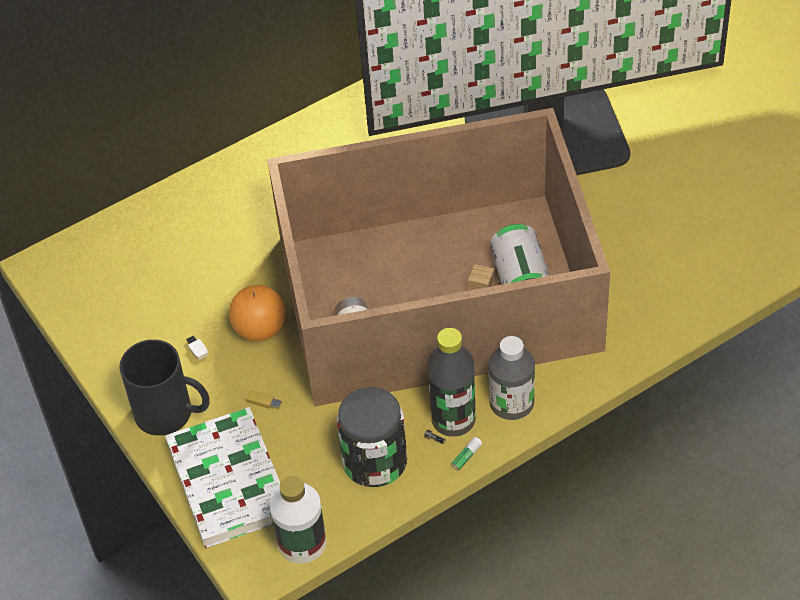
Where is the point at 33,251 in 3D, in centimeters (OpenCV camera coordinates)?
(-52.8, -7.0, 258.4)

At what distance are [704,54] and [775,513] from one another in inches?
39.35

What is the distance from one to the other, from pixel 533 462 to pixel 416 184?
3.121ft

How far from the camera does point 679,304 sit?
246.4cm

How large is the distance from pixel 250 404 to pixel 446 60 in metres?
0.550

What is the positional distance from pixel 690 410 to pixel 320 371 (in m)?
1.234

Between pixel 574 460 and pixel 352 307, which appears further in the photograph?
pixel 574 460

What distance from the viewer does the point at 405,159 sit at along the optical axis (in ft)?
8.128

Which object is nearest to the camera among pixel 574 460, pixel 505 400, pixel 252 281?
pixel 505 400

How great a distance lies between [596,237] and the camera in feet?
7.627

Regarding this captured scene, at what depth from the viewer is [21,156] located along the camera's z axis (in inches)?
96.97

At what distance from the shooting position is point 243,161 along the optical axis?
2.672 m

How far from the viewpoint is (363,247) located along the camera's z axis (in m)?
2.553

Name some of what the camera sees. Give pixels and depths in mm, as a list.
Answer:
- jar [372,437]: 2218 mm
- USB stick [197,347]: 2450 mm

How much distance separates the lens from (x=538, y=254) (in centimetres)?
245.4

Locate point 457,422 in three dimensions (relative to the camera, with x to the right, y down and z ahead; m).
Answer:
(0.075, 0.159, 2.324)

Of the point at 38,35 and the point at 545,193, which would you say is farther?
the point at 545,193

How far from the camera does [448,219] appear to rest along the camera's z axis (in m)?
2.577
